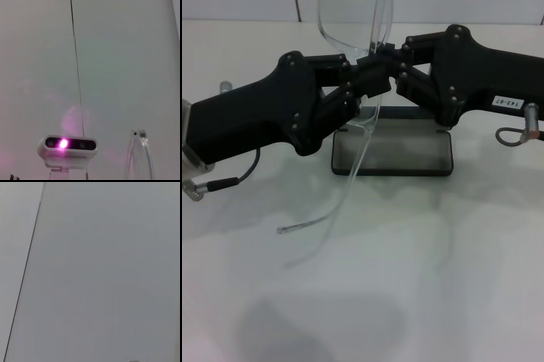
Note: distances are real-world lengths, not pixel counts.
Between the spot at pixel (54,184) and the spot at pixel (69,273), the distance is 252 millimetres.
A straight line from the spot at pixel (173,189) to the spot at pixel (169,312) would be 325 millimetres long.
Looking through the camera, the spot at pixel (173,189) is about 976 millimetres away.
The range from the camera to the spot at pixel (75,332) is 853 millimetres.
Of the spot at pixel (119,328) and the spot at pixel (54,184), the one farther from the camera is the spot at pixel (54,184).
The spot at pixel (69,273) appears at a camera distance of 902 millimetres.
